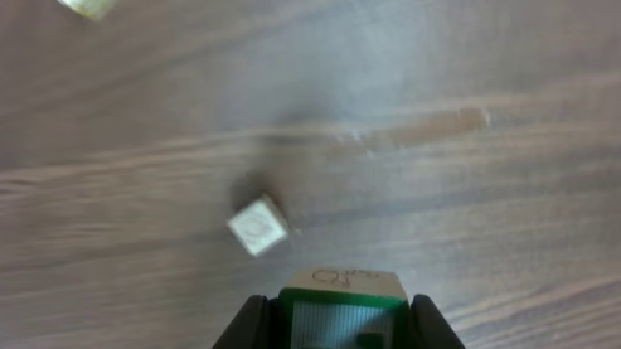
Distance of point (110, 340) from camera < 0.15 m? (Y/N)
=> N.
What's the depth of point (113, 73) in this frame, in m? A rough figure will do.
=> It's 0.31 m away.
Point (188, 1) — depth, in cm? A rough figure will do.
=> Point (188, 1) sits about 30 cm away.
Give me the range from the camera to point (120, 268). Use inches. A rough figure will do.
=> It's about 13 in away.
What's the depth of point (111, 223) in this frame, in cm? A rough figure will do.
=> Around 32 cm.
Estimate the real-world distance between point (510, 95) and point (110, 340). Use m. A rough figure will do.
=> Looks like 0.37 m.
